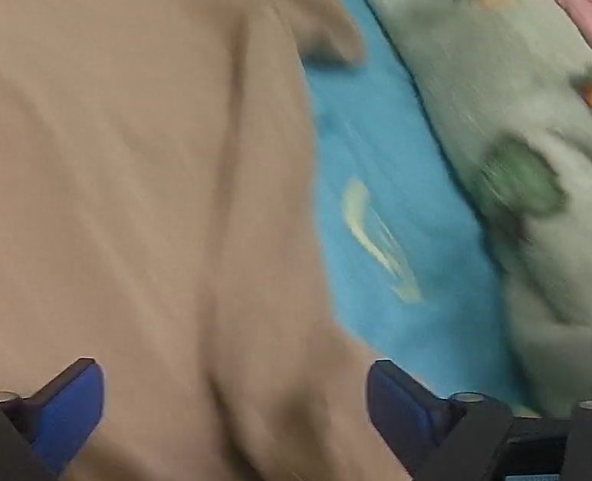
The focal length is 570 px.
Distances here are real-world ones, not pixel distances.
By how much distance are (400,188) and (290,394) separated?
0.751ft

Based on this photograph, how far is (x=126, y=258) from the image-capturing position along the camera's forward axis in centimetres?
20.2

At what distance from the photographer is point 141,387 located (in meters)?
0.186

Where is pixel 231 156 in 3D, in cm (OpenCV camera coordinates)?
(-3.1, -4.0, 27.4)

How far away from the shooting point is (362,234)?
0.329m

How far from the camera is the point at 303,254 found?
266 millimetres

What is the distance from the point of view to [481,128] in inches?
17.54

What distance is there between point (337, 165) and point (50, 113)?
0.181 m

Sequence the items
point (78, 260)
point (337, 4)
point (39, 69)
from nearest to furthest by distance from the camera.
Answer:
point (78, 260) < point (39, 69) < point (337, 4)

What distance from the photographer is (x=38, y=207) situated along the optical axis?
7.38 inches

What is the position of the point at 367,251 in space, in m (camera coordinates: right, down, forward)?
(0.041, 0.006, 0.326)

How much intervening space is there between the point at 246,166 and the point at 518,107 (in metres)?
0.269

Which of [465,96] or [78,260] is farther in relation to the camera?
[465,96]

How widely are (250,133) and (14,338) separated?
165mm

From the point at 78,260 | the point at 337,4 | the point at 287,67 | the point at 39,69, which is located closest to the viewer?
the point at 78,260

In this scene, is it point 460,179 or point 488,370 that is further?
point 460,179

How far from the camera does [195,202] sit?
0.243 m

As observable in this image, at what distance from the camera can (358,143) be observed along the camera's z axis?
39.6 centimetres

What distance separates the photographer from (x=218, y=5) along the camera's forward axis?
0.338 meters

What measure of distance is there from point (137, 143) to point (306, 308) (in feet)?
0.333

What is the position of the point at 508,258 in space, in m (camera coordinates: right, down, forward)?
(0.170, 0.014, 0.434)

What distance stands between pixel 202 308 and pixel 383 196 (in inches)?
7.99

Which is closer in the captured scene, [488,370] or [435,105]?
[488,370]
